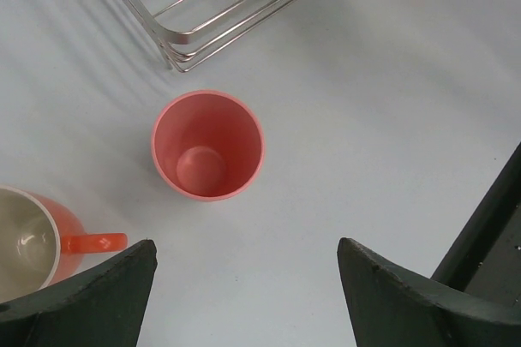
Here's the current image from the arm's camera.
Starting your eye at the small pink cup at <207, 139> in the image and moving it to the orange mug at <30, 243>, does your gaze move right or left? Left
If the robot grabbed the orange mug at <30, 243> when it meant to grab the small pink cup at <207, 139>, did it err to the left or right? Left
